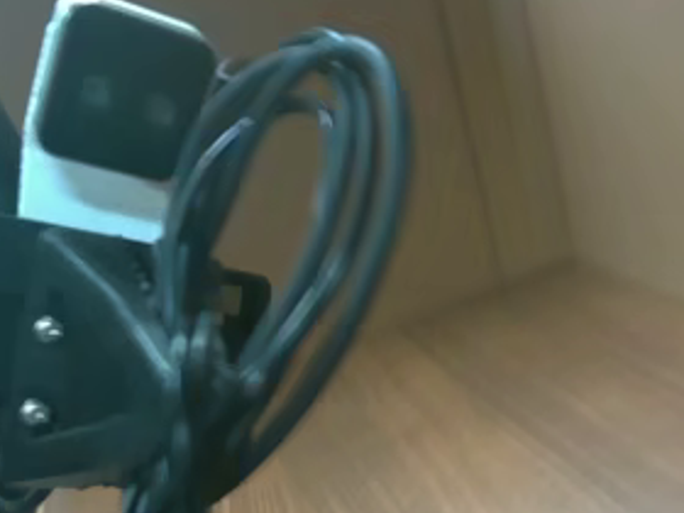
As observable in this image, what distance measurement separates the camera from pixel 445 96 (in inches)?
40.51

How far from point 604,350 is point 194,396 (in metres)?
0.824

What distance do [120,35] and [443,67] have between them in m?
0.847

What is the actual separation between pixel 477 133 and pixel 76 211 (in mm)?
876

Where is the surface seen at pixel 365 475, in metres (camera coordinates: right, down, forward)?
(0.024, 0.227, 0.814)

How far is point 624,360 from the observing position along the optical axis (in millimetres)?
872

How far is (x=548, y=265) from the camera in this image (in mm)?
1122

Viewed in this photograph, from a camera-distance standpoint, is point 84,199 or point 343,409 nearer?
point 84,199

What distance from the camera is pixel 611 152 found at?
951 millimetres

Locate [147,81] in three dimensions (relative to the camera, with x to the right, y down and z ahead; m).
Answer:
(-0.054, -0.048, 0.220)

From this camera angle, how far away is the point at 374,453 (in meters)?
0.843

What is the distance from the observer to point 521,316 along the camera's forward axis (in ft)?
3.408

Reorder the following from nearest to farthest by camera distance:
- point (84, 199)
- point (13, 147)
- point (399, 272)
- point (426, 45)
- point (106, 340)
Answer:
point (106, 340) < point (84, 199) < point (13, 147) < point (426, 45) < point (399, 272)

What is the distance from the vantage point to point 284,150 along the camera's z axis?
100.6cm

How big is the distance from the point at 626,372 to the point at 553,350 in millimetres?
99

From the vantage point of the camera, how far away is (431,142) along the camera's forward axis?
1041mm

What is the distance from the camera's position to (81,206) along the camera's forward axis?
22.4cm

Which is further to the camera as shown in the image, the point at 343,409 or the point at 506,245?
the point at 506,245

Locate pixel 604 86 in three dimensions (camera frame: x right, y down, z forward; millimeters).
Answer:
(295, -190, 912)

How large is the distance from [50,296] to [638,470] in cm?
63.6

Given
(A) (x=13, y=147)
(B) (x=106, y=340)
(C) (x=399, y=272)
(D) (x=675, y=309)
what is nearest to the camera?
(B) (x=106, y=340)

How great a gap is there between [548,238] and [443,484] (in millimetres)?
467

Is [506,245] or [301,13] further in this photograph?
[506,245]
